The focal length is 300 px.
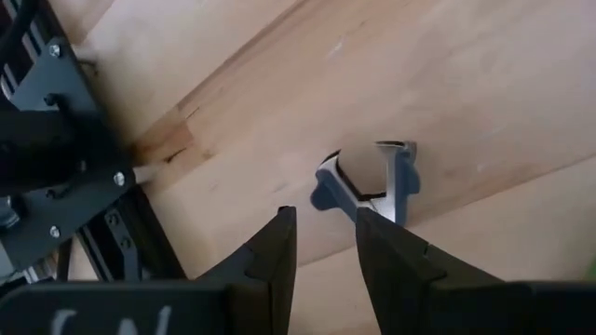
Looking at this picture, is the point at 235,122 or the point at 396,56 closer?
the point at 396,56

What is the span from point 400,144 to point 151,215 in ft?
0.66

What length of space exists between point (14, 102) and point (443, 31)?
1.029 feet

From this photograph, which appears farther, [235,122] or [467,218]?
[235,122]

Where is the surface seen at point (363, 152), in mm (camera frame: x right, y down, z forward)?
(36, -10, 174)

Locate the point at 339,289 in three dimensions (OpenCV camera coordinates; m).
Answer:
(0.025, 0.078, 0.197)

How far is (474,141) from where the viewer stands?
152 millimetres

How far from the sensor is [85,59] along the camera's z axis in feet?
0.79

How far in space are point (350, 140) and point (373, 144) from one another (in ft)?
0.04

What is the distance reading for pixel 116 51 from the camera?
0.746 feet

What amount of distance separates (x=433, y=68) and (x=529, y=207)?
3.33 inches

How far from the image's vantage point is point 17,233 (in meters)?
0.27

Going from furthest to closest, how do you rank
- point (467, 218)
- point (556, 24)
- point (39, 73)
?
point (39, 73) > point (467, 218) > point (556, 24)

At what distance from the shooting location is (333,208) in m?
0.19

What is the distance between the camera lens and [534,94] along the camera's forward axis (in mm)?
139

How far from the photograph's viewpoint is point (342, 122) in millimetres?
175

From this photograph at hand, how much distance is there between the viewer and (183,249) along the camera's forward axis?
242 millimetres

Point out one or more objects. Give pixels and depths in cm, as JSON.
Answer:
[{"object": "small staple remover", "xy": [400, 182], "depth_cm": 15.0}]
